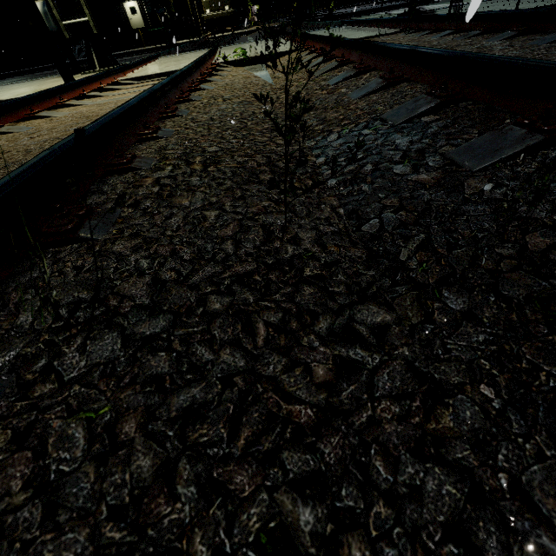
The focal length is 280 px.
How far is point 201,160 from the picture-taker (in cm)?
158

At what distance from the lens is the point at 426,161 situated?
4.33 feet

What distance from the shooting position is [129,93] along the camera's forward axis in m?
4.50

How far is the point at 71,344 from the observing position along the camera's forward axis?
26.5 inches

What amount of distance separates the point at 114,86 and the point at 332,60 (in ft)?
13.6

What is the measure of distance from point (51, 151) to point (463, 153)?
70.6 inches

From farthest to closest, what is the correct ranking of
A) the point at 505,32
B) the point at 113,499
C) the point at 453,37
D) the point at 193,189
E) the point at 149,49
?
the point at 149,49
the point at 453,37
the point at 505,32
the point at 193,189
the point at 113,499

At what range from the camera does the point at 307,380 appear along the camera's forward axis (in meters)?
0.62

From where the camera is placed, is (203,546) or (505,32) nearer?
(203,546)

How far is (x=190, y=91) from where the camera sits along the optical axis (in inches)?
134

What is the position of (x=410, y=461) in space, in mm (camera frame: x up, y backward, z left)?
(-337, -510, -243)

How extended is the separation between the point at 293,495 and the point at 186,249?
760 millimetres

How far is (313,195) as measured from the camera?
51.1 inches

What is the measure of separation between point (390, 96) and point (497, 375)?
2117 mm

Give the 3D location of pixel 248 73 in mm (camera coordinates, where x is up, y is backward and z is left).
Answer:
(3628, -4930, 531)

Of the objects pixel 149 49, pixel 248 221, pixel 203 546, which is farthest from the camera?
pixel 149 49

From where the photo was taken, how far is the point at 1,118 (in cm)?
321

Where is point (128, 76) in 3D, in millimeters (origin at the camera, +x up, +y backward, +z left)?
(4335, -5992, 3230)

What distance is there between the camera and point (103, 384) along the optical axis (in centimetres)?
60

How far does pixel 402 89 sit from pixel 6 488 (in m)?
2.74

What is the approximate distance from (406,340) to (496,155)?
38.2 inches

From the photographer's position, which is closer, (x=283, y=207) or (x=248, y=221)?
(x=248, y=221)
